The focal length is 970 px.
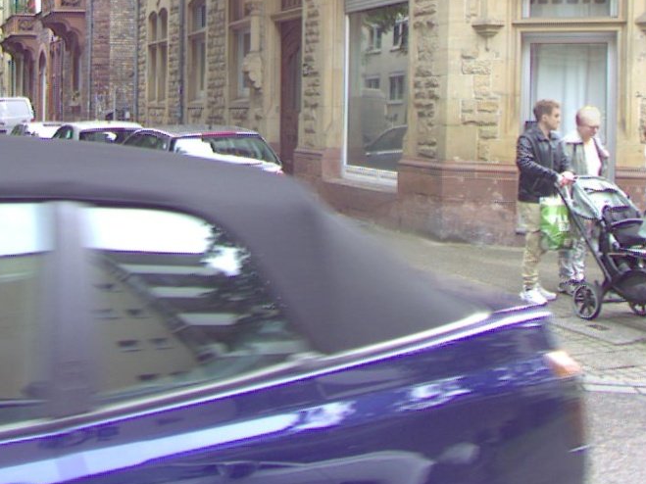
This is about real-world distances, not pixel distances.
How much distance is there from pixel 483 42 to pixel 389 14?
400cm

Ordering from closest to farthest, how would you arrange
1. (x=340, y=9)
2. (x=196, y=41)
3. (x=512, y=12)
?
(x=512, y=12) → (x=340, y=9) → (x=196, y=41)

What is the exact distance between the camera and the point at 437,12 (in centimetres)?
1177

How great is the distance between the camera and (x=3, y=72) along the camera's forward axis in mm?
49922

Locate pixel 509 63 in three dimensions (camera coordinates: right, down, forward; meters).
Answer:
(2.13, -2.03, 11.74)

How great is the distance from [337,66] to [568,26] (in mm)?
3959

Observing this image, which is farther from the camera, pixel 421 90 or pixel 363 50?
pixel 363 50

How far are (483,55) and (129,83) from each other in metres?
14.7

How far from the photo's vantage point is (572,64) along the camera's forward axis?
11980mm

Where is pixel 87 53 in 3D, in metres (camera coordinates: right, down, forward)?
(-7.44, -5.72, 29.75)

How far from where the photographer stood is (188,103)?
20.5 metres

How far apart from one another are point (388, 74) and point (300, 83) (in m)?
1.39

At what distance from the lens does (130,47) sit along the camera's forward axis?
24382mm

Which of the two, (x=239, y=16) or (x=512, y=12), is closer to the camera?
(x=512, y=12)

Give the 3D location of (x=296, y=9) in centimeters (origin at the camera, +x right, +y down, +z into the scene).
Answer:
(-40, -355, 1529)

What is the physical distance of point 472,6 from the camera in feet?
38.1

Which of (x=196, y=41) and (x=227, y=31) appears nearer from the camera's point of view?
(x=227, y=31)

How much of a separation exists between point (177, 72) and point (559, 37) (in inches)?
429

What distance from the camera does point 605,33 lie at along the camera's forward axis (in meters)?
11.7

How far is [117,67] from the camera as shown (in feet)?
98.8

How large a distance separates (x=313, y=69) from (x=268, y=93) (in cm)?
211

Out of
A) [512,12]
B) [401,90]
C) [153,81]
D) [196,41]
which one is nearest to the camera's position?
[512,12]

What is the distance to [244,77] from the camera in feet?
56.1
